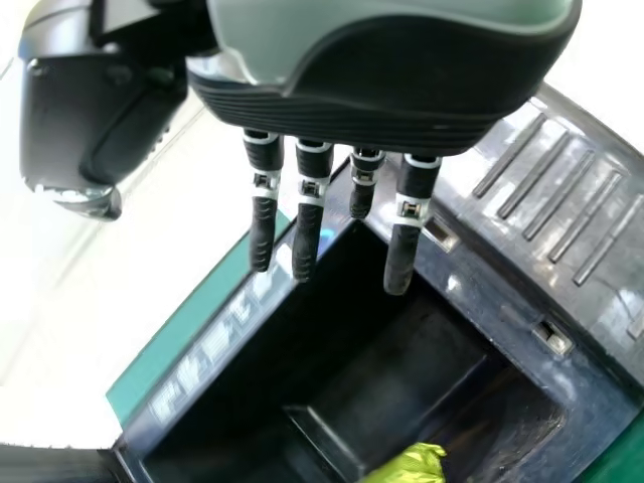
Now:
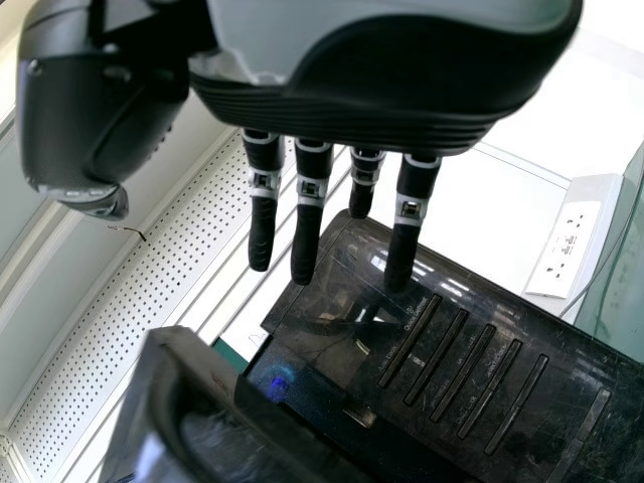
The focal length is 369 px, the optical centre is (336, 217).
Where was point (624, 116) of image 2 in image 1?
out of view
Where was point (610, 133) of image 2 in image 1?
out of view
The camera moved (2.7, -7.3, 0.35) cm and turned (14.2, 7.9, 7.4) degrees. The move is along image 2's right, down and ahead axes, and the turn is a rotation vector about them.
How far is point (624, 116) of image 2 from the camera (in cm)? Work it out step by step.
In image 1: out of view, so can't triangulate
Depth by eye ≈ 69.0 cm
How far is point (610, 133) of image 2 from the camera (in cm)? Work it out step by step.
In image 1: out of view, so can't triangulate
Depth by eye ≈ 70.0 cm
